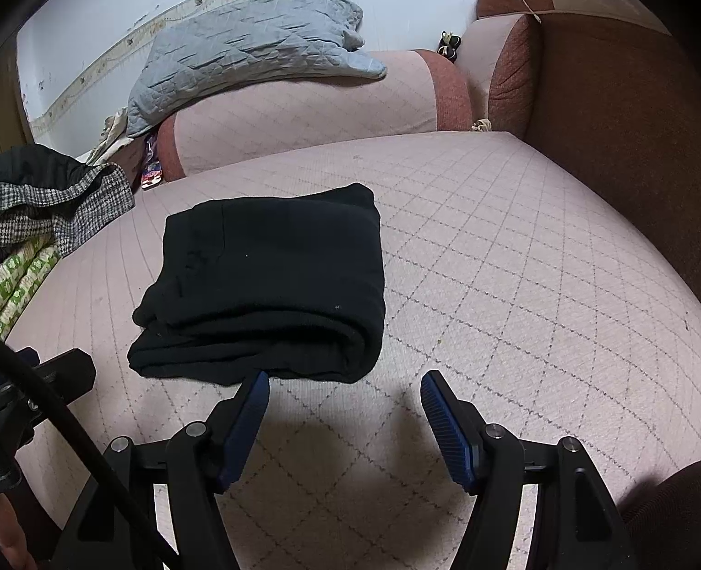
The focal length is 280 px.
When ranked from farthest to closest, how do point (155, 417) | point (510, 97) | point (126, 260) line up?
point (510, 97), point (126, 260), point (155, 417)

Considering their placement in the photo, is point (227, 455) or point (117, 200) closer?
point (227, 455)

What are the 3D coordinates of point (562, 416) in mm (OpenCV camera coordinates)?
(120, 71, 111)

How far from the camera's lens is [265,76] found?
49.3 cm

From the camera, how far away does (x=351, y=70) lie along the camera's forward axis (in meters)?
0.46

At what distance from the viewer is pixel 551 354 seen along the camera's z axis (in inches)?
5.50

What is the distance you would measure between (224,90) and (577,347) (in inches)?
30.57

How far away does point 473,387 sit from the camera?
0.457ft

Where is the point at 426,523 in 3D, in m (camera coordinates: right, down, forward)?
(0.037, 0.110, 0.093)

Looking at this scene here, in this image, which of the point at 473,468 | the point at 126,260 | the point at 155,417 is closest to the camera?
the point at 473,468

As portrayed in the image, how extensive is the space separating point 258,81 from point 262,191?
371 millimetres

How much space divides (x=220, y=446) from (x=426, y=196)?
1.016 ft

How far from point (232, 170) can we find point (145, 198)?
251 millimetres

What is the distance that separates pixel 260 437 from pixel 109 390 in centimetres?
15.1

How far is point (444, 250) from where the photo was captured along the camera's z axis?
0.766ft

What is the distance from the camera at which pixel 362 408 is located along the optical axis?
0.469ft

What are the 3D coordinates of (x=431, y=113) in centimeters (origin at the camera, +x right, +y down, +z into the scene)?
(18.2, -38.5, 53.0)

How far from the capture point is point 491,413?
0.13m

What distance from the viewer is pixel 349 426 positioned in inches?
5.36

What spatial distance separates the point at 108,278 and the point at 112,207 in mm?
351

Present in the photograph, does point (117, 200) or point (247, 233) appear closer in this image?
point (247, 233)

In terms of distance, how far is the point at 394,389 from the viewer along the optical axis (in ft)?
0.49
